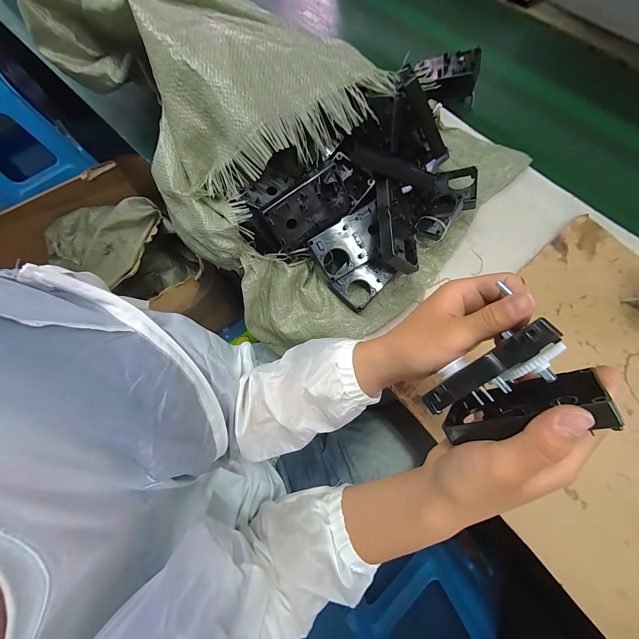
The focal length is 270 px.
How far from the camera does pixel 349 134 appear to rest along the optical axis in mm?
348

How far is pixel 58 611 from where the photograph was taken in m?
0.14

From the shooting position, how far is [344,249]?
337 mm

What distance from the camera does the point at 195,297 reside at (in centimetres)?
81.0

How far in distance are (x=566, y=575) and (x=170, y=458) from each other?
41.2 cm

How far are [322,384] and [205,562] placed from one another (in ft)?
0.54

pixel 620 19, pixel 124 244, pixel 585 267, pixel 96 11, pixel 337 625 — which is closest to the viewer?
pixel 96 11

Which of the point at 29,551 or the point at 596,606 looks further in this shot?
the point at 596,606

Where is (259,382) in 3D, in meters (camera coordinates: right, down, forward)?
(-0.071, 0.075, 0.326)

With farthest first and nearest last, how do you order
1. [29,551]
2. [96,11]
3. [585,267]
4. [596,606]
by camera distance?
[585,267], [96,11], [596,606], [29,551]

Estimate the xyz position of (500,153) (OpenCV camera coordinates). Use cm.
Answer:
(28.0, -25.7, 42.6)

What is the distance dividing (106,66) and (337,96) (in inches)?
13.11

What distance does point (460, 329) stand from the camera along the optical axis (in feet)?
0.69

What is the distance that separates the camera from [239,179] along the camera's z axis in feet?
1.06

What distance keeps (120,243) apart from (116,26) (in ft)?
2.52

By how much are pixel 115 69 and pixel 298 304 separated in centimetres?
41.4

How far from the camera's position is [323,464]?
42.0cm

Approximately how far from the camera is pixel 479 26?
0.64 meters

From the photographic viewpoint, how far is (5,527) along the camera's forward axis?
14.0 cm

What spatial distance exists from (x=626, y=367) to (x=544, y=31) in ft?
2.40

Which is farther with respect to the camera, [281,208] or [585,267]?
[585,267]

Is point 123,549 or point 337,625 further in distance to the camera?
point 337,625

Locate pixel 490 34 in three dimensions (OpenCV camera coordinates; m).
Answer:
(0.396, -0.658, 0.635)
